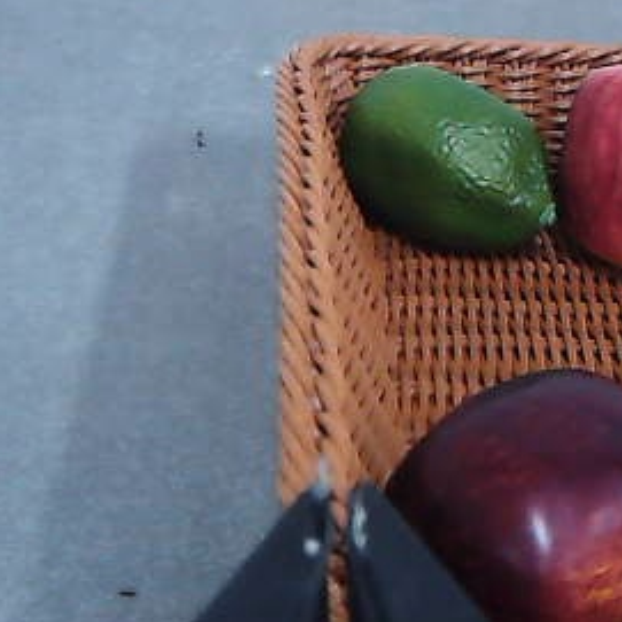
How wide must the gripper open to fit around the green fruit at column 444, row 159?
56 mm.
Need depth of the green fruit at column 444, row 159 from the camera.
348 mm.
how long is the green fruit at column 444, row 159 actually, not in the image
79 mm.
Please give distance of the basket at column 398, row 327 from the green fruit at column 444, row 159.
59 mm.
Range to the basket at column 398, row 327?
335 mm.
